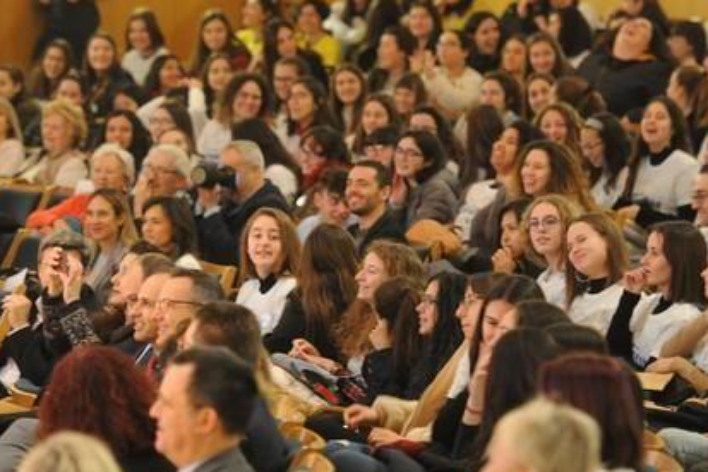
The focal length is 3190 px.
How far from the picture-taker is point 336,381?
9.86 metres

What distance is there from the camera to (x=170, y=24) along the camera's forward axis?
2236 cm

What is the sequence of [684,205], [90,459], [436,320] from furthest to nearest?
1. [684,205]
2. [436,320]
3. [90,459]

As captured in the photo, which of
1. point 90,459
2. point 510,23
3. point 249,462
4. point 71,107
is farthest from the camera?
point 510,23

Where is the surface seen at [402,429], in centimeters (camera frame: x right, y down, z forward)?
(14, 56, 922)

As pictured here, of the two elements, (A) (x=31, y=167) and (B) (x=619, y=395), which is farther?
(A) (x=31, y=167)

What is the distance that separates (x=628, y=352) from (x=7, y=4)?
11292 millimetres

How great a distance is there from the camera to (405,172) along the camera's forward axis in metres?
13.3

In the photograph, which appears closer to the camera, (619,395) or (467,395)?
(619,395)

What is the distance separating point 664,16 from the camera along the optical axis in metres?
17.5

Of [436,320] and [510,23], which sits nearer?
[436,320]

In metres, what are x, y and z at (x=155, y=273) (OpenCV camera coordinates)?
(-0.62, 0.12, 10.02)

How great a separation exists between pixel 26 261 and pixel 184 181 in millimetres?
890

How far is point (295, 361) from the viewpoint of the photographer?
9935mm

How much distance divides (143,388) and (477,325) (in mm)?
1635

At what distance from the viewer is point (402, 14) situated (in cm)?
1967

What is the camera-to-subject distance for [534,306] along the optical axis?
822 cm

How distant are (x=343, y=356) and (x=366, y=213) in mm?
2008

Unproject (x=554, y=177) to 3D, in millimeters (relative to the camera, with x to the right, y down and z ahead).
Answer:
(765, -222, 12187)

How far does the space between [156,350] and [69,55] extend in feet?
31.6

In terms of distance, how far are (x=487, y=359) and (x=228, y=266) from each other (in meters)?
4.06

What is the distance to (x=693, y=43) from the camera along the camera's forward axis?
658 inches

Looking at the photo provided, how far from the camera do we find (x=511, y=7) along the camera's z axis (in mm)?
19887
